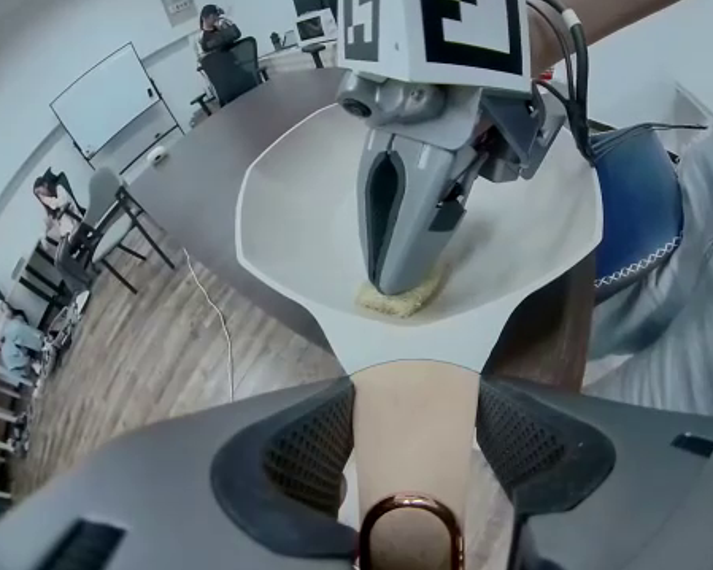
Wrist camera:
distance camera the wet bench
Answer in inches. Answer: not in view
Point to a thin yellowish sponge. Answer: (399, 299)
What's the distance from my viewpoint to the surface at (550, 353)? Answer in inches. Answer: 6.3
